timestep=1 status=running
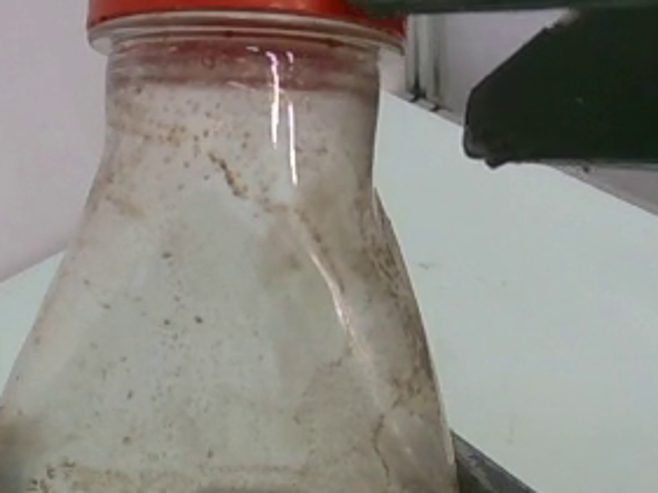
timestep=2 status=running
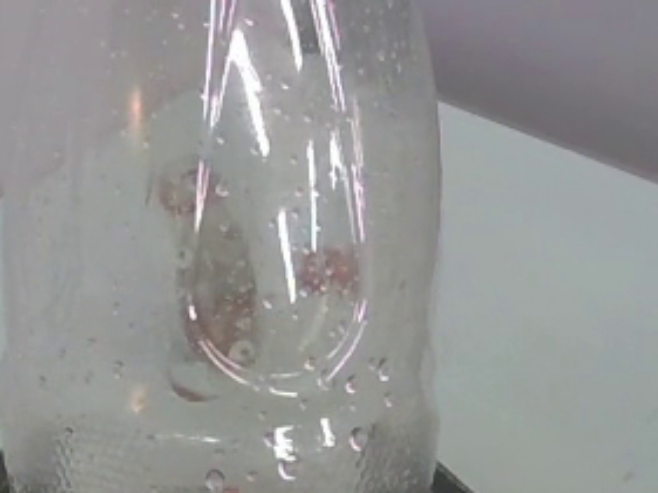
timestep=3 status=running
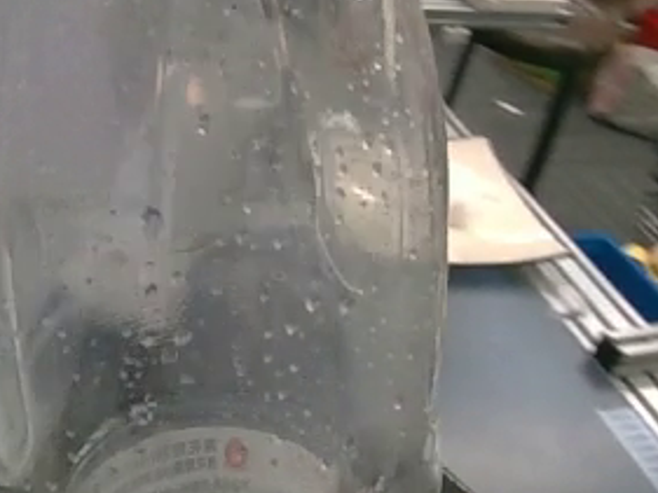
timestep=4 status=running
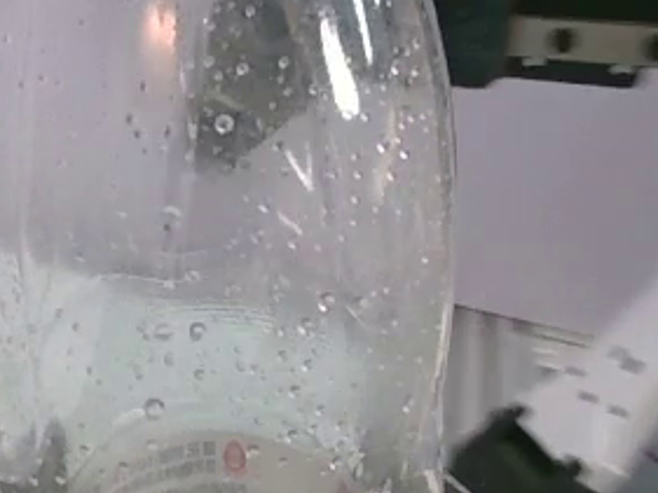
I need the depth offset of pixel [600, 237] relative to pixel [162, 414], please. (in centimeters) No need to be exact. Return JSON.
{"answer_cm": 74}

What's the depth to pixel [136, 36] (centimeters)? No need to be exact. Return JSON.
{"answer_cm": 10}

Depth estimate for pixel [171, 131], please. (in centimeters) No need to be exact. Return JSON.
{"answer_cm": 10}

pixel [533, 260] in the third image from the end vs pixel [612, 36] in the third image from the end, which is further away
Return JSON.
{"answer": "pixel [612, 36] in the third image from the end"}

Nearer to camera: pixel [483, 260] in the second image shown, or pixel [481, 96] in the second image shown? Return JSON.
{"answer": "pixel [483, 260] in the second image shown"}

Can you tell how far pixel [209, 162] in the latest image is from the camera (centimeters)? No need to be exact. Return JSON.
{"answer_cm": 10}

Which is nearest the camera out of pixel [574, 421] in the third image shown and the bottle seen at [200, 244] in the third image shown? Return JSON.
{"answer": "bottle seen at [200, 244] in the third image shown"}

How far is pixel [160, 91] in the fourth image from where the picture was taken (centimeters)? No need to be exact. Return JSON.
{"answer_cm": 10}

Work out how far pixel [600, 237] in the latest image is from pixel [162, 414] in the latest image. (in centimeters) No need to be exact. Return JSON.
{"answer_cm": 78}

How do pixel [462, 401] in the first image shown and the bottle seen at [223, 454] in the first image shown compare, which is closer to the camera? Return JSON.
{"answer": "bottle seen at [223, 454] in the first image shown"}

